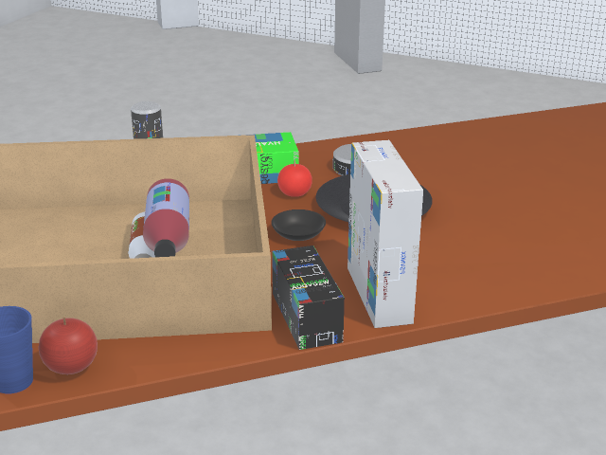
Prompt: Which of pixel 130,172 or the box located at 308,297 is the shorter distance from the camera?
Response: the box located at 308,297

Prompt: Which of the bowl located at 298,224 or pixel 565,434 is the shorter distance from the camera?
Response: the bowl located at 298,224

Prompt: Which of the bottle located at 167,217 or pixel 56,202 is the shorter distance from the camera?
Response: the bottle located at 167,217

Prompt: Which of pixel 252,405 or pixel 74,226 is the shorter distance from the camera?
Response: pixel 74,226

Prompt: Determine the distance from pixel 565,434 to the bottle located at 167,217.
Response: 3.8 feet

Prompt: Distance of the bowl located at 298,224 relative to pixel 584,206?
Response: 1.6 feet

Prompt: How much distance separates the camera from pixel 209,158?
Response: 5.2 feet

Prompt: how far is it pixel 56,202 to the box located at 308,297
Response: 1.9 feet

